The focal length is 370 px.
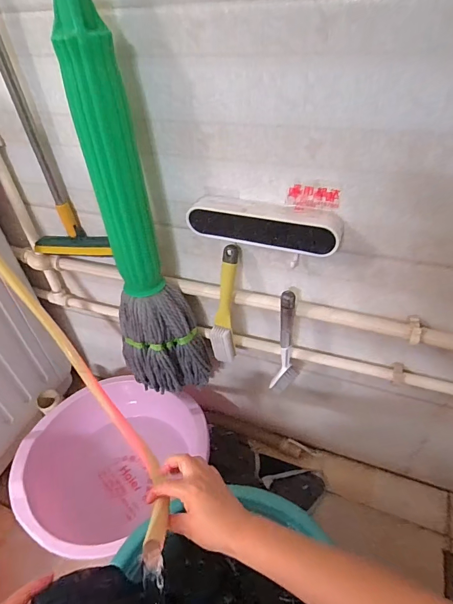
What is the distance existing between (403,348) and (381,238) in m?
0.23

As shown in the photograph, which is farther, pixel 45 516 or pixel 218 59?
pixel 45 516

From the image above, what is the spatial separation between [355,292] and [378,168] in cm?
19.9

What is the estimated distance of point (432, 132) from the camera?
410 millimetres

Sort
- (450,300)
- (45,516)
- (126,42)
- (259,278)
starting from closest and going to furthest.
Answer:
(126,42), (450,300), (259,278), (45,516)

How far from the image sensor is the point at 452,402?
675 millimetres

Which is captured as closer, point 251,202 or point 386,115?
point 386,115

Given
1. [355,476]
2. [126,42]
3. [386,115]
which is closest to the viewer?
[386,115]

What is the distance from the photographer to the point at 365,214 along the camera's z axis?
0.50 meters

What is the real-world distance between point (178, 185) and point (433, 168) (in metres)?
0.35

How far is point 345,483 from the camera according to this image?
34.57 inches

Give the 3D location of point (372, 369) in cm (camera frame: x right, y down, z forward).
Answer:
(26.7, 12.3, 67.4)

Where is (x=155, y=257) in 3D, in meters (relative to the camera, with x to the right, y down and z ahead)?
(-0.117, -0.073, 0.603)

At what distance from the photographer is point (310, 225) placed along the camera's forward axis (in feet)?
1.67

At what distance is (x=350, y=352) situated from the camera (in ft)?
2.24

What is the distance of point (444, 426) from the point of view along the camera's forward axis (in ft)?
2.44

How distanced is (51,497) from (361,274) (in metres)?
0.77

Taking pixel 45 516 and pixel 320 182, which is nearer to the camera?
pixel 320 182

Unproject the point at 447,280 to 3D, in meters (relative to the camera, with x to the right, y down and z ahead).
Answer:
(0.316, -0.031, 0.528)

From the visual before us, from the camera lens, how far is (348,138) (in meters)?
0.45

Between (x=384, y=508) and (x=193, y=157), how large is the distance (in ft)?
2.84

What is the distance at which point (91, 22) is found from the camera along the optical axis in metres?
0.42

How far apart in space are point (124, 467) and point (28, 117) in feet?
2.56
